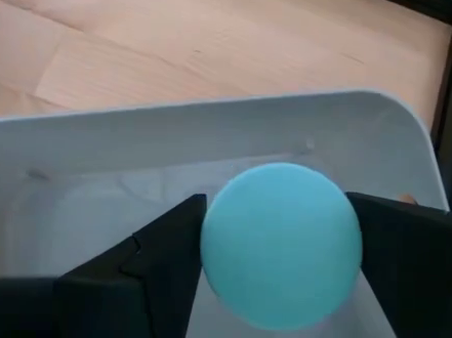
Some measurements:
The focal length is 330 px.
### Sideways, where's the teal cylinder at (280, 244) compared to the fingertips? Use mm. Tell me briefly.
Best guess: 2mm to the left.

